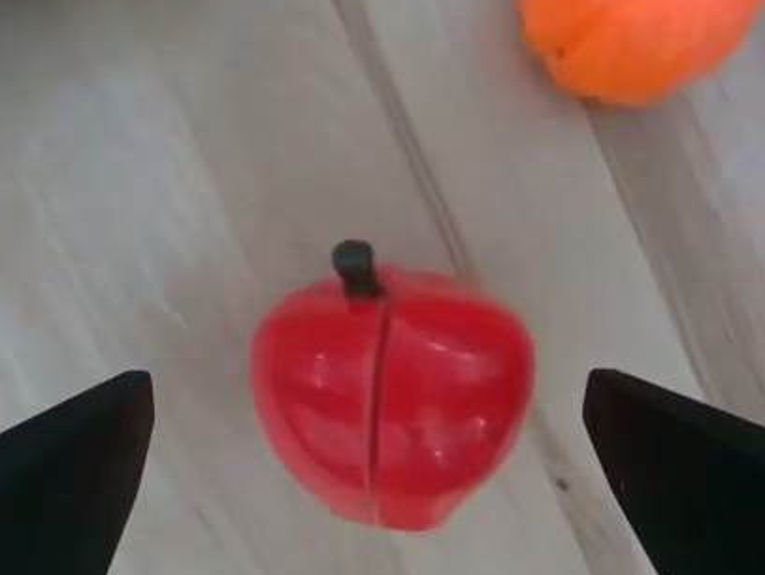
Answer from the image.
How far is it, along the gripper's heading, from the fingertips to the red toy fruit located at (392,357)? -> 0.6cm.
